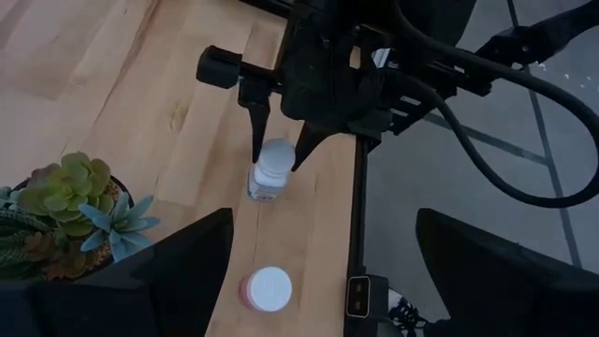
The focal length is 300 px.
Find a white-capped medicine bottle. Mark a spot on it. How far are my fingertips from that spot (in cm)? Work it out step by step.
Where the fingertips would meet: pixel (329, 224), depth: about 11.0 cm
White-capped medicine bottle: pixel (271, 169), depth: about 31.3 cm
Ahead = object depth - fingertip depth = 31.3 - 11.0 = 20.3 cm
Right of the fingertips: about -4.1 cm
Down from the fingertips: about -2.1 cm
Straight-line distance = sqrt(ahead^2 + right^2 + down^2) = sqrt(20.3^2 + (-4.1)^2 + (-2.1)^2) = 20.8 cm
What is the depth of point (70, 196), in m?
0.245
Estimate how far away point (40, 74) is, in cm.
35.2
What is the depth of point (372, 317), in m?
0.320
